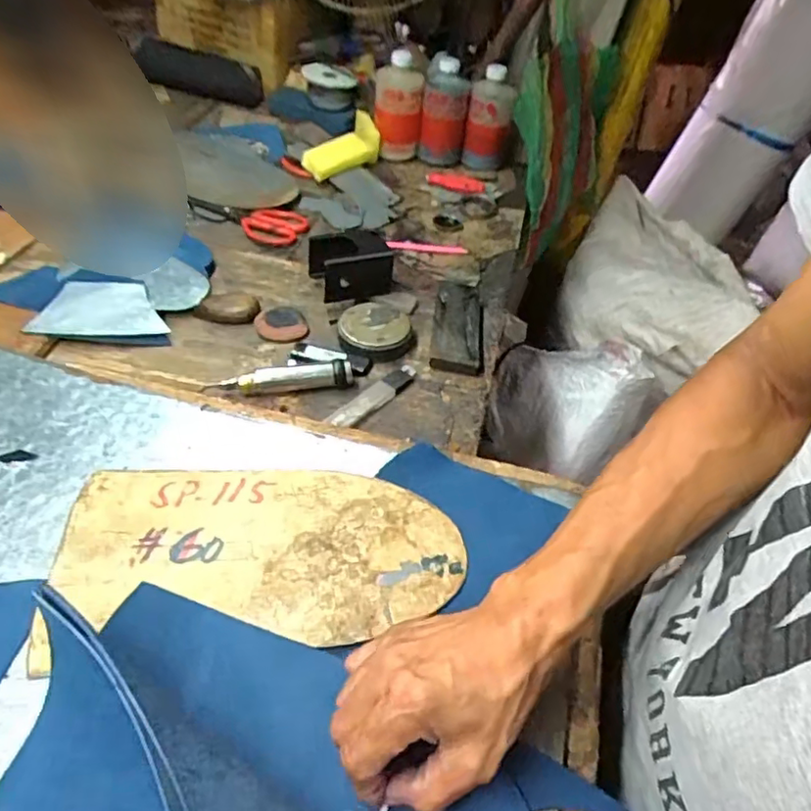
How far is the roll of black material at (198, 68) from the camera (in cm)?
106.4
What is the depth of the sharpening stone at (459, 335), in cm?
68.3
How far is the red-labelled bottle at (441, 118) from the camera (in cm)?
96.8
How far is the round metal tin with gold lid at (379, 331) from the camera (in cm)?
64.4
